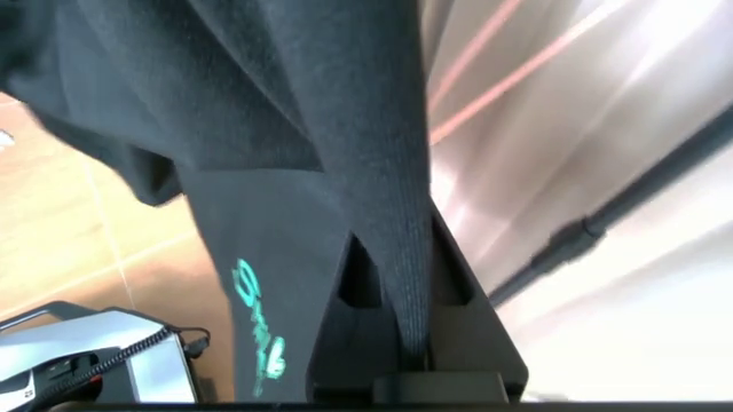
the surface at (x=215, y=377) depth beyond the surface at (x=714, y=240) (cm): 51.7
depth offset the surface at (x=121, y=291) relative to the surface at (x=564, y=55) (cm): 56.4
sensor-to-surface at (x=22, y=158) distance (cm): 124.9
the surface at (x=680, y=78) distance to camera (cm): 43.3
